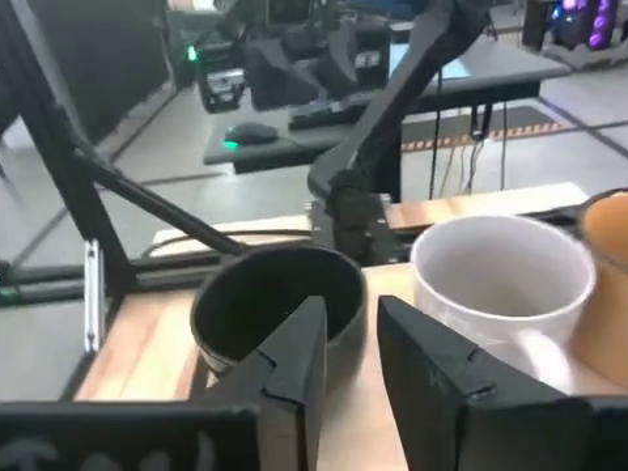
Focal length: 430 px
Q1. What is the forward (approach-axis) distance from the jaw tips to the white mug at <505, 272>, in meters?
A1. 0.169 m

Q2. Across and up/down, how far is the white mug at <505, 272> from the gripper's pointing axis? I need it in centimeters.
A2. right 12.5 cm, down 7.0 cm

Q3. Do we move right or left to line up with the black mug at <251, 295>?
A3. left

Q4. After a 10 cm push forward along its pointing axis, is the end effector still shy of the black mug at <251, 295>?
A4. yes

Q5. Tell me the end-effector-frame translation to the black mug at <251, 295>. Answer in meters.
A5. left 0.051 m, down 0.088 m, forward 0.171 m

